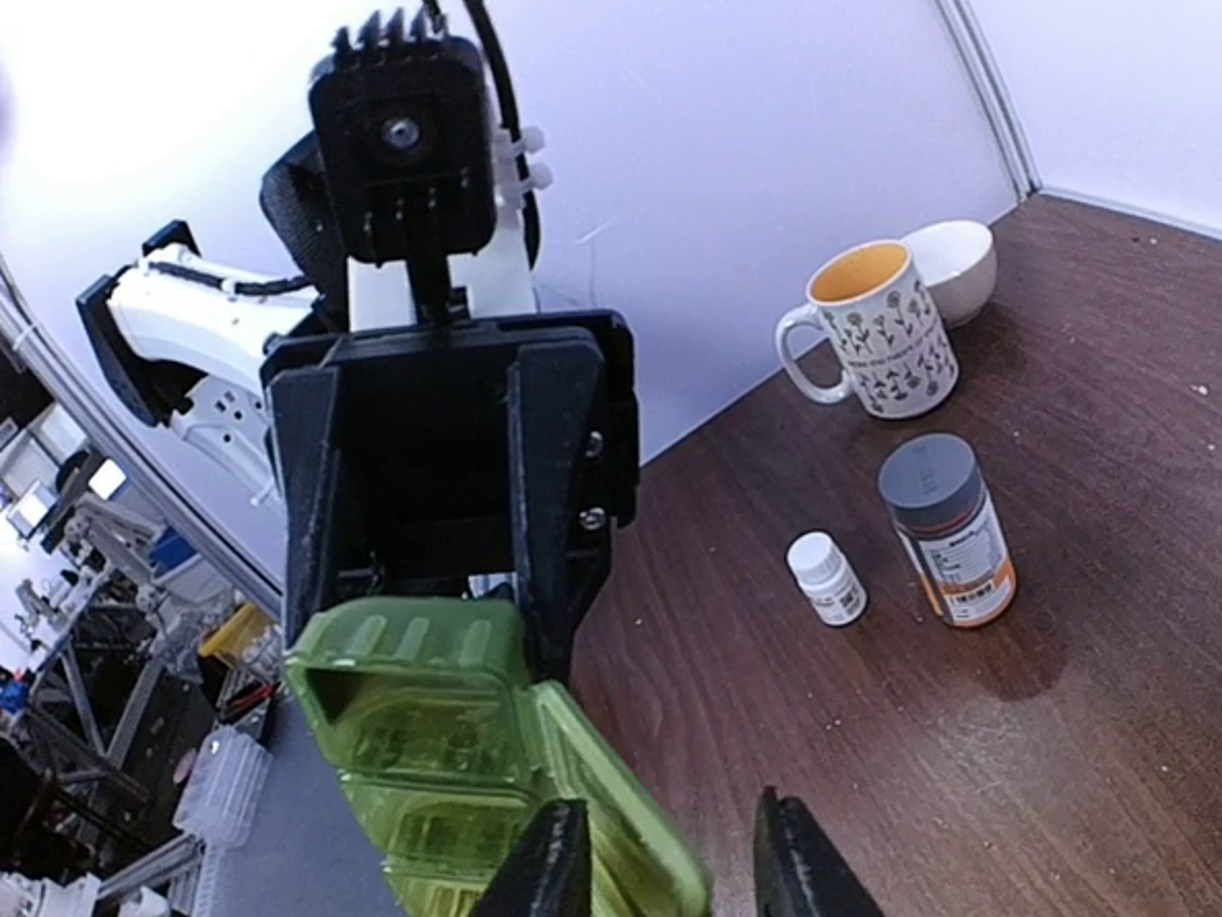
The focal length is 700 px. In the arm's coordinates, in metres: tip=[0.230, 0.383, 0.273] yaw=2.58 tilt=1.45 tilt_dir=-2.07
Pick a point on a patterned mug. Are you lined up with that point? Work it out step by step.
Patterned mug: pixel (872, 329)
Spot straight below the gripper: (672, 829)
Error right in the image ≈ 0.087 m
Error up in the image ≈ 0.409 m
Image right, in the arm's axes = (cos(yaw), sin(yaw)) = (cos(2.58), sin(2.58)) = (-0.846, 0.533)
Image up, in the arm's axes = (-sin(yaw), cos(yaw)) = (-0.533, -0.846)
Move = error right × image right + error up × image up = 0.087 × (-0.846, 0.533) + 0.409 × (-0.533, -0.846) = (-0.292, -0.300) m
New position = tip + move = (0.230, 0.383) + (-0.292, -0.300) = (-0.062, 0.083) m
Length of the move = √((-0.292)² + (-0.300)²) = 0.419 m
Lined up (within 0.02 m)? 0.419 ≥ 0.02, so no
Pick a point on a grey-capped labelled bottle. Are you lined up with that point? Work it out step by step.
Grey-capped labelled bottle: pixel (950, 527)
Spot straight below the gripper: (672, 829)
Error right in the image ≈ 0.068 m
Error up in the image ≈ 0.204 m
Image right, in the arm's axes = (cos(yaw), sin(yaw)) = (cos(2.58), sin(2.58)) = (-0.846, 0.533)
Image up, in the arm's axes = (-sin(yaw), cos(yaw)) = (-0.533, -0.846)
Move = error right × image right + error up × image up = 0.068 × (-0.846, 0.533) + 0.204 × (-0.533, -0.846) = (-0.166, -0.136) m
New position = tip + move = (0.230, 0.383) + (-0.166, -0.136) = (0.064, 0.247) m
Length of the move = √((-0.166)² + (-0.136)²) = 0.215 m
Lined up (within 0.02 m)? 0.215 ≥ 0.02, so no
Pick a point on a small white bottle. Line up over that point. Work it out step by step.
Small white bottle: pixel (826, 577)
Spot straight below the gripper: (672, 829)
Error right in the image ≈ -0.008 m, after correcting for the viewing angle (in raw pixels, the point is right of the landing spot)
Error up in the image ≈ 0.256 m
Image right, in the arm's axes = (cos(yaw), sin(yaw)) = (cos(2.58), sin(2.58)) = (-0.846, 0.533)
Image up, in the arm's axes = (-sin(yaw), cos(yaw)) = (-0.533, -0.846)
Move = error right × image right + error up × image up = -0.008 × (-0.846, 0.533) + 0.256 × (-0.533, -0.846) = (-0.130, -0.221) m
New position = tip + move = (0.230, 0.383) + (-0.130, -0.221) = (0.100, 0.162) m
Length of the move = √((-0.130)² + (-0.221)²) = 0.256 m
Lined up before the move (within 0.02 m)? 0.256 ≥ 0.02, so no
